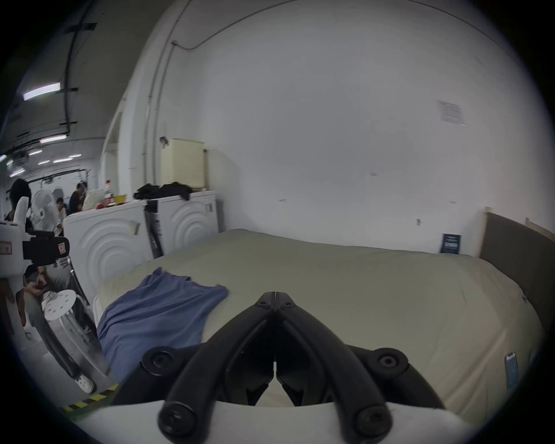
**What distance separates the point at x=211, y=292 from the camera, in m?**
0.525

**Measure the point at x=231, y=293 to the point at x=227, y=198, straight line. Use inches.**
42.5

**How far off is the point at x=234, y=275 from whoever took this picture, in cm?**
65.9

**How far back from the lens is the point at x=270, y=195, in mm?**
1253

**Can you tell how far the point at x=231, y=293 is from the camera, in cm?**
54.0

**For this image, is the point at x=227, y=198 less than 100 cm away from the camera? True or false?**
false

